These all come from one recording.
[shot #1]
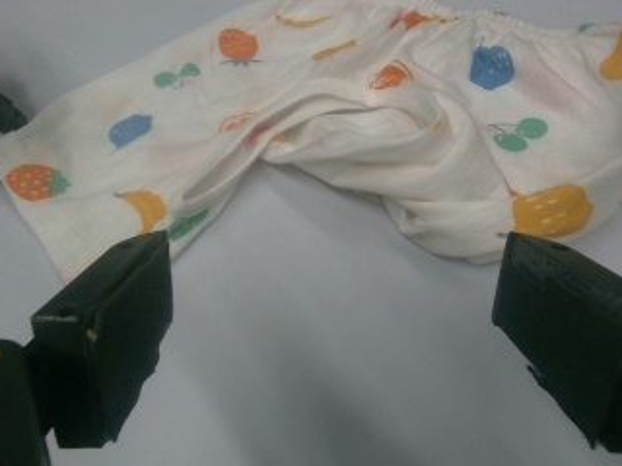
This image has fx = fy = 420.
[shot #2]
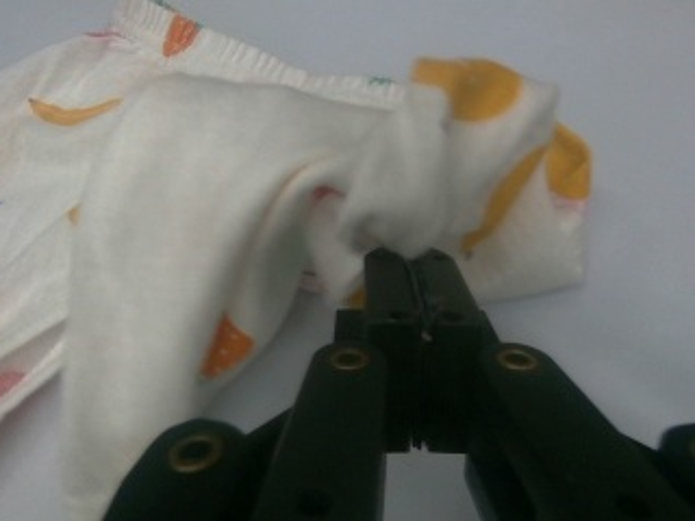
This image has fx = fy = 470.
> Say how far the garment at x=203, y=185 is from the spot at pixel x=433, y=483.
0.094 meters
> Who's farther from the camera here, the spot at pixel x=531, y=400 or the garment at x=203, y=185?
the garment at x=203, y=185
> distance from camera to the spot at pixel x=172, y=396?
0.096 meters
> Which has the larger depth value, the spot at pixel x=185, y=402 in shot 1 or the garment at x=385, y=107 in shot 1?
the garment at x=385, y=107 in shot 1
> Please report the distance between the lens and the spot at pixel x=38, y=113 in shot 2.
0.192 meters
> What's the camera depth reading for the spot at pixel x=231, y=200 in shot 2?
0.100 meters
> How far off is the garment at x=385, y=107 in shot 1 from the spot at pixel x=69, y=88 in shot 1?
0.211 meters
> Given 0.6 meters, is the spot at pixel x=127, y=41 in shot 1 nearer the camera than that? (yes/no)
yes
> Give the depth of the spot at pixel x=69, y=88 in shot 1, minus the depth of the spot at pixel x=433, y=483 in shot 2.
0.154 meters
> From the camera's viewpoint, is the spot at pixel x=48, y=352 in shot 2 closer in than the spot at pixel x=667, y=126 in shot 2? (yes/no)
yes
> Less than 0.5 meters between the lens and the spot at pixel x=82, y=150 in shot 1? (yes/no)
yes
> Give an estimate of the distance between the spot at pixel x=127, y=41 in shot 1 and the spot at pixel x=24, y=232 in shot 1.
0.166 meters
